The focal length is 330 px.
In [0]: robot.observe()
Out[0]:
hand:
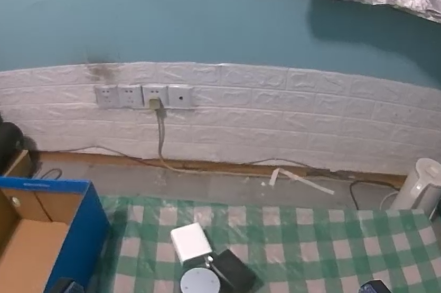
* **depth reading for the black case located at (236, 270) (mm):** 463
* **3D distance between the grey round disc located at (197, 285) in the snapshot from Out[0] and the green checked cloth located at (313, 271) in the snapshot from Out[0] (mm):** 188
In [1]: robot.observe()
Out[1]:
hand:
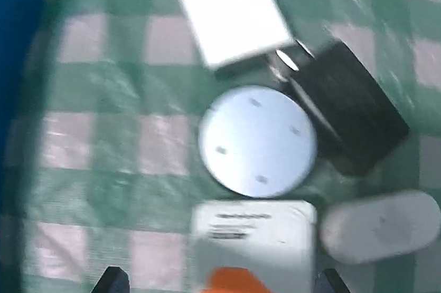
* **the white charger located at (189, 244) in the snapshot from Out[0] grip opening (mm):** 53
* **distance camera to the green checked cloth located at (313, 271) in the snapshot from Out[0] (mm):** 502
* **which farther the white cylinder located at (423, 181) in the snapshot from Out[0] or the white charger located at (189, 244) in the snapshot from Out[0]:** white cylinder
